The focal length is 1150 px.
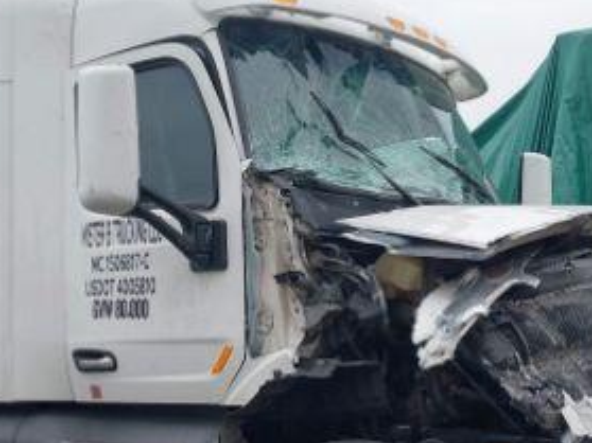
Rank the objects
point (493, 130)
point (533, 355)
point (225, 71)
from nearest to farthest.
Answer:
point (533, 355) < point (225, 71) < point (493, 130)

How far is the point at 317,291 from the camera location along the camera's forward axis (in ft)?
14.8

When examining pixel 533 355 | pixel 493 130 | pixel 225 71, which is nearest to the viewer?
pixel 533 355

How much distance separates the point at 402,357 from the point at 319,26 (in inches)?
63.7

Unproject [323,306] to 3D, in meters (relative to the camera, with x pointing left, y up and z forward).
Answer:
(-0.11, -0.33, 4.47)

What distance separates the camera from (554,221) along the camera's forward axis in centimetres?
433

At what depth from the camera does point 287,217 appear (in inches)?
182

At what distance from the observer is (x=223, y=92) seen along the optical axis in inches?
194

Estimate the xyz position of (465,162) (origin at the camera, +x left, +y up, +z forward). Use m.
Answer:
(-0.84, 0.29, 5.88)

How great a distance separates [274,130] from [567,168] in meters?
4.24

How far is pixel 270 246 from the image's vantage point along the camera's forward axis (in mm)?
4656

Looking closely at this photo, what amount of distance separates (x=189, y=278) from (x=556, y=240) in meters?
1.51

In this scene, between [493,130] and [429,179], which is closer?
[429,179]

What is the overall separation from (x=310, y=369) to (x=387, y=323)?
13.5 inches

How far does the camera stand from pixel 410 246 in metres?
4.32

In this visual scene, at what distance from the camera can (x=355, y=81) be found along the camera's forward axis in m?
5.42

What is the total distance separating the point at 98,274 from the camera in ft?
17.3

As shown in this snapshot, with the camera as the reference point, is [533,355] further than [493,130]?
No

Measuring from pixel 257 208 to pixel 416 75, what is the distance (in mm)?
1485

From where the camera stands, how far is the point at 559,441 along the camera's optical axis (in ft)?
13.0

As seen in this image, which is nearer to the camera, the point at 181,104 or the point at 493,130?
the point at 181,104

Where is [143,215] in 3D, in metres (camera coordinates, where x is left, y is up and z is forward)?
(0.63, 0.03, 4.71)

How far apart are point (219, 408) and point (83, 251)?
1.07 metres
